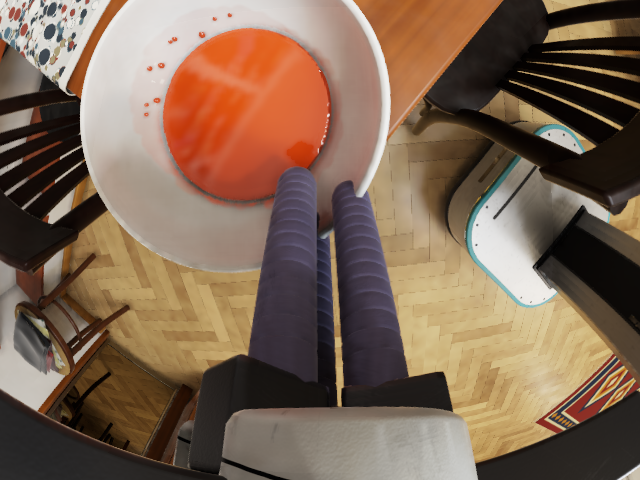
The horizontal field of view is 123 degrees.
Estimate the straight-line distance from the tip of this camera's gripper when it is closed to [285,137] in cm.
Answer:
3.9

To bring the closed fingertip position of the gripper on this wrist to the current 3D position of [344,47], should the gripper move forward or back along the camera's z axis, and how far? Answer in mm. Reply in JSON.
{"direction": "back", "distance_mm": 23}

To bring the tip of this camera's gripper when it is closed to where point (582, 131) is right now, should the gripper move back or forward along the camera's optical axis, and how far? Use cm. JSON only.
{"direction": "forward", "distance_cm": 8.6}

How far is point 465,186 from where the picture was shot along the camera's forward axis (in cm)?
80.6

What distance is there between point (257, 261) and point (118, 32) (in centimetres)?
13.7

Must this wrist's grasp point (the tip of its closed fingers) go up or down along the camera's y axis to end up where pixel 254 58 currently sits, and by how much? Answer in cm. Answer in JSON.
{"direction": "up", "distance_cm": 7.5}

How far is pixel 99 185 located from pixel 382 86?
142mm

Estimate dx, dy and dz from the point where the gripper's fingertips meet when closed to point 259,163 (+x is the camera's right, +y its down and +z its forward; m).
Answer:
(-0.033, -0.021, 0.017)

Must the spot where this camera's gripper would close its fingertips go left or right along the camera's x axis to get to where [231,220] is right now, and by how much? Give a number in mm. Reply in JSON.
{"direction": "left", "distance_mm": 49}

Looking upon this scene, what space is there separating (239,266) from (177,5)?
0.454 feet

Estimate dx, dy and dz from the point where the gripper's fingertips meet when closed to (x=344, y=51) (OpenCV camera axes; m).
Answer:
(0.012, -0.066, -0.021)

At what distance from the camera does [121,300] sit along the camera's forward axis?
123.4 centimetres

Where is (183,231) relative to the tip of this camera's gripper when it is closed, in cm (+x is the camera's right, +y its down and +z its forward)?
(-7.4, 1.7, 1.1)

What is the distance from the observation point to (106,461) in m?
0.021

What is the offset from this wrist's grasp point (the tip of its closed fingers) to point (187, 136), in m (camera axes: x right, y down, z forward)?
(-0.076, -0.039, 0.014)

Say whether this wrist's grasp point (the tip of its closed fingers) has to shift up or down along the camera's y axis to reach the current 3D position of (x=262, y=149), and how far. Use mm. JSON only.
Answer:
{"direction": "up", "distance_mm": 28}

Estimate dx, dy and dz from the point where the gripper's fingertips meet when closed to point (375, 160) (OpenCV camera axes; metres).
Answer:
(0.022, -0.010, -0.027)

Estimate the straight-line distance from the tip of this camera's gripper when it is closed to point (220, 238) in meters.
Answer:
0.058

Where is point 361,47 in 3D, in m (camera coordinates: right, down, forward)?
(0.017, -0.080, 0.104)

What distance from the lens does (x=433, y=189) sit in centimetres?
94.1
